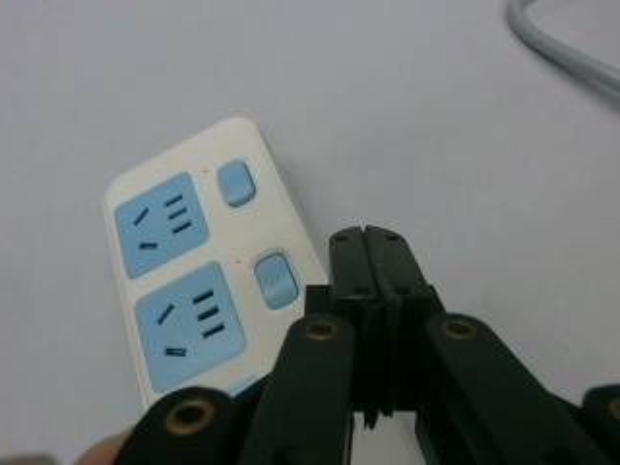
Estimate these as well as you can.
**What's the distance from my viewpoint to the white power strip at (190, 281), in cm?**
14.7 centimetres

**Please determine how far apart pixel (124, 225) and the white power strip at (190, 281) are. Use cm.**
4.0 centimetres

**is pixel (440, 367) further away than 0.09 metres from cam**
Nope

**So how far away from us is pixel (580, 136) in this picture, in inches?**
6.7 inches

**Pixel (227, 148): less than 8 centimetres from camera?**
Nope

